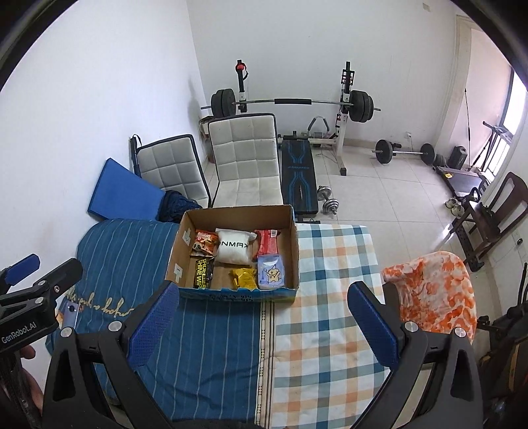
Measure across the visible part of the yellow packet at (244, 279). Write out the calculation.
Real size ≈ 6.4 cm
Edges: (233, 279), (255, 279)
Apparent size = 255 − 233 = 22 px
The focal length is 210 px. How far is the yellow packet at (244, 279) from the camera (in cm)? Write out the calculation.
Distance = focal length × real size / apparent size = 210 × 6.4 / 22 = 61.1 cm
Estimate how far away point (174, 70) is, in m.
1.389
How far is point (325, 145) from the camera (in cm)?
241.3
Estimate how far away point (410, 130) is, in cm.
205.9
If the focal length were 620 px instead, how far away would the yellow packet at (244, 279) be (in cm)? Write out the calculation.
Distance = focal length × real size / apparent size = 620 × 6.4 / 22 = 180.4 cm
